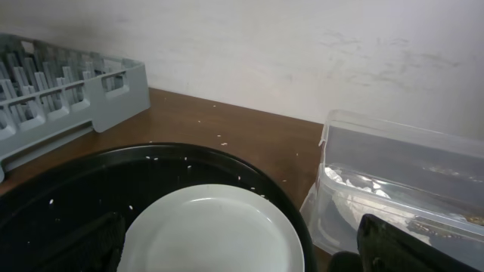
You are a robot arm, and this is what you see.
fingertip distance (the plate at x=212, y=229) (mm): 212
